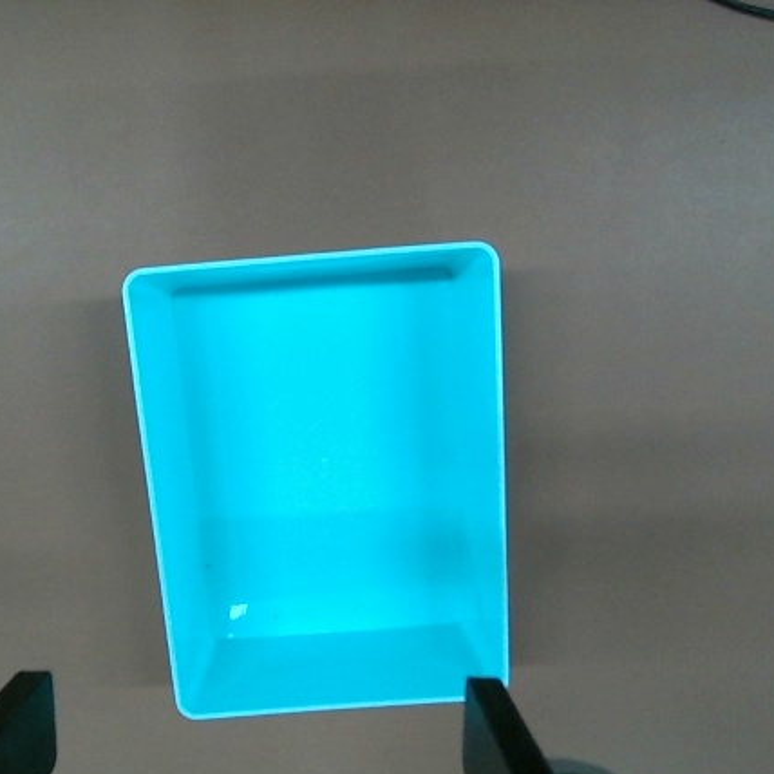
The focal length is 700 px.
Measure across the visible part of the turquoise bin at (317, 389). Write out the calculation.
Physical size ≈ 23.9 cm
Opposite edges: (148, 496), (504, 468)
Apparent size = √((504 - 148)² + (496 - 468)²) = 357 px
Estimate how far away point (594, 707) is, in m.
0.60
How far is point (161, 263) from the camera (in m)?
0.54
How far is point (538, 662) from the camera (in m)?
0.60
